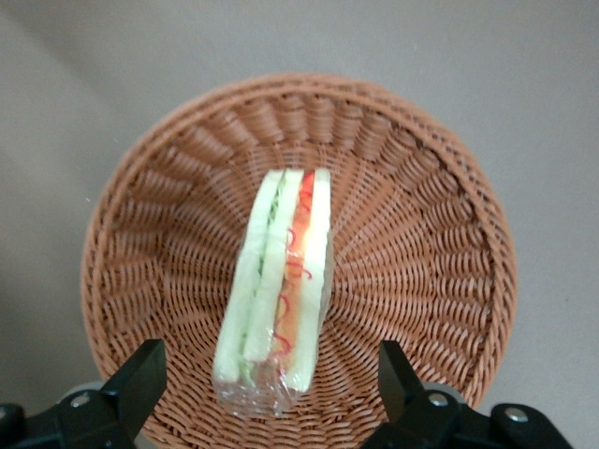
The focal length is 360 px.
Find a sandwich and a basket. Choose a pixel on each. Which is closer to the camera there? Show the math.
Sandwich: at (278, 285), depth ≈ 19.5 cm
Basket: at (426, 235), depth ≈ 28.3 cm
Comparison: 19.5 < 28.3
Answer: sandwich
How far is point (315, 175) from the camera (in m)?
0.250
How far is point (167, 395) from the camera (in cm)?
27.3
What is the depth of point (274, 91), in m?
0.231
